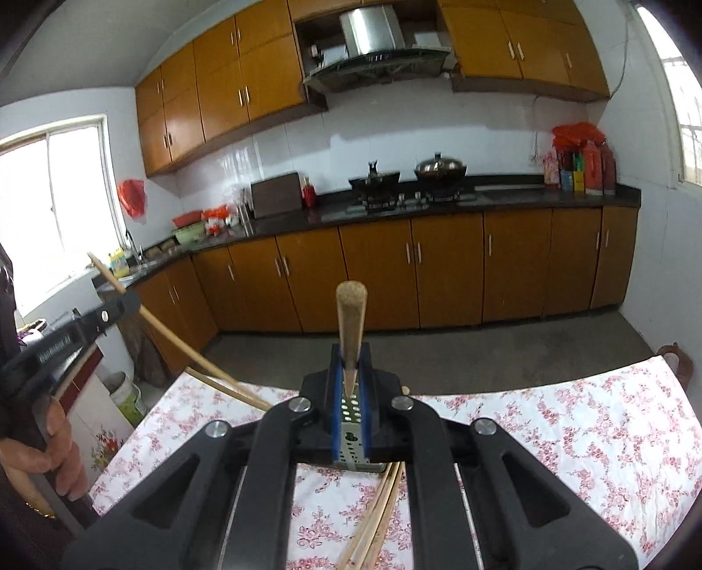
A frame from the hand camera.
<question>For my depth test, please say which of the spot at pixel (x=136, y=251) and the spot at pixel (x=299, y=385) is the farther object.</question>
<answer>spot at pixel (x=136, y=251)</answer>
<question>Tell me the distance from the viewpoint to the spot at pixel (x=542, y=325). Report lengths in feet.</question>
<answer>4.4</answer>
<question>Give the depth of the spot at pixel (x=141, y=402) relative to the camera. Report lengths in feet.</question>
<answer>4.1</answer>
